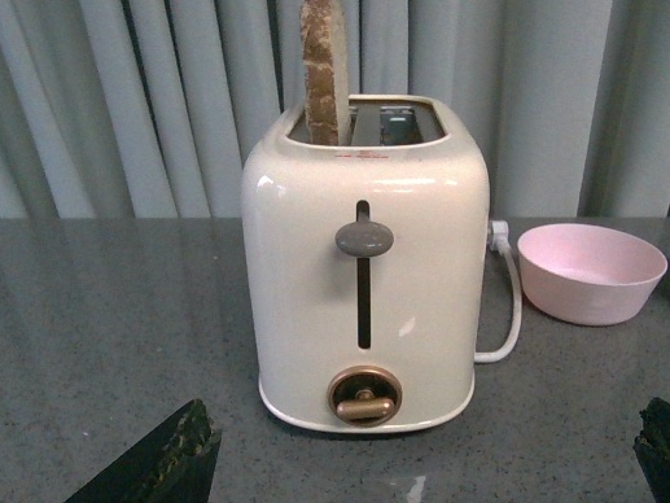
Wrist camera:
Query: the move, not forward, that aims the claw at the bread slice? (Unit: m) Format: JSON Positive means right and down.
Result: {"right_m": -0.035, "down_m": -0.064}
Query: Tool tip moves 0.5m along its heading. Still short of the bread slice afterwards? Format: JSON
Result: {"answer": false}
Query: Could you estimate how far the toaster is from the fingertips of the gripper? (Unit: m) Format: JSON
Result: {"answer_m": 0.120}
